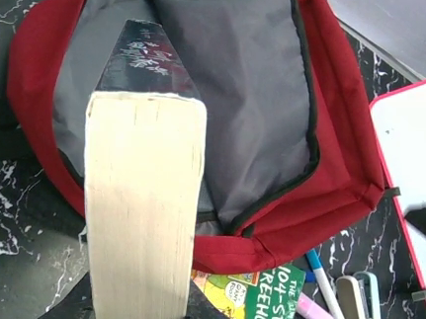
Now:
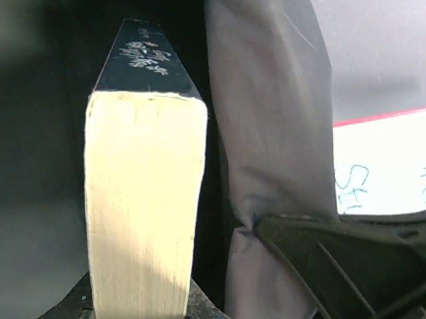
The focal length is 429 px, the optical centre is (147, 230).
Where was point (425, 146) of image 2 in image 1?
out of view
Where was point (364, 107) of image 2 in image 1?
out of view
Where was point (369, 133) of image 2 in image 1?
out of view
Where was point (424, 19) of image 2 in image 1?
out of view
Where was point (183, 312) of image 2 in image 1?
on the gripper
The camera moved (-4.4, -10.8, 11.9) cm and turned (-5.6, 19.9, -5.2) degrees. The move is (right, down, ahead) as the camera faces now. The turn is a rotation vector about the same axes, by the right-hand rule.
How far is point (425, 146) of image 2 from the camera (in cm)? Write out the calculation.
Match in image 1: out of view, so can't triangulate
Depth: about 55.7 cm
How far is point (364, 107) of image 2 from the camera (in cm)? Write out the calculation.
Match in image 1: out of view, so can't triangulate
Depth: about 67.1 cm
